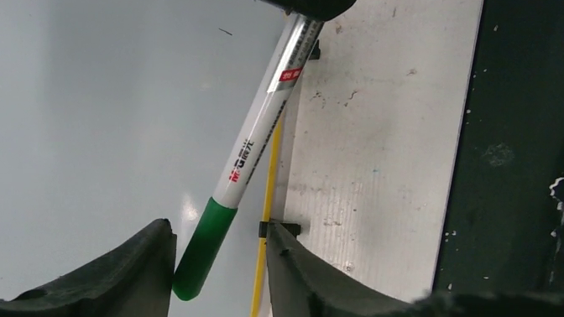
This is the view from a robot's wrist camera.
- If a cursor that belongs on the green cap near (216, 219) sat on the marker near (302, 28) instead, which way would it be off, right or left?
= right
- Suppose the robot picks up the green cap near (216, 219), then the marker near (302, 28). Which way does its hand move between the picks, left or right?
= right
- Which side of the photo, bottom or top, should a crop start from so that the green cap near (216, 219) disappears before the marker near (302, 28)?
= bottom
